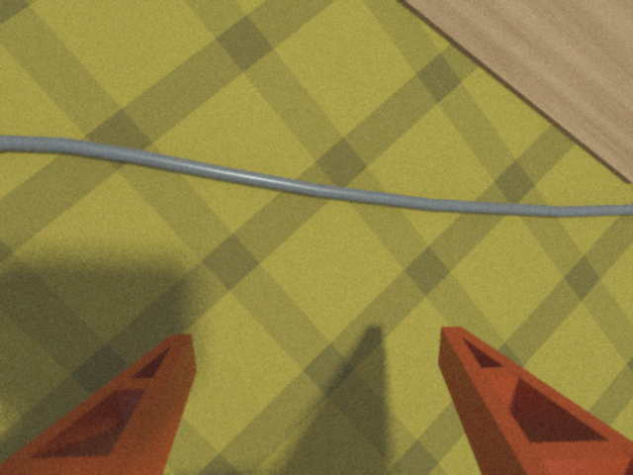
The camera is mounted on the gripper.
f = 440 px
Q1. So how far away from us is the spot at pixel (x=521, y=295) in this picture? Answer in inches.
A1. about 6.2 inches

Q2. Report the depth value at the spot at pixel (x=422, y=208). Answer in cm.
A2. about 14.4 centimeters

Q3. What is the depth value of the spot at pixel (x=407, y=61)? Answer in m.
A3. about 0.145 meters

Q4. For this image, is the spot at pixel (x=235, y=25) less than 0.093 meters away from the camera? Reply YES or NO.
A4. NO

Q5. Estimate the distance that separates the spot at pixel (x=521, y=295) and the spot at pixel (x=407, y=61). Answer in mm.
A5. about 90 millimeters

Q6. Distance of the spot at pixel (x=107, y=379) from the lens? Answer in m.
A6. about 0.122 meters

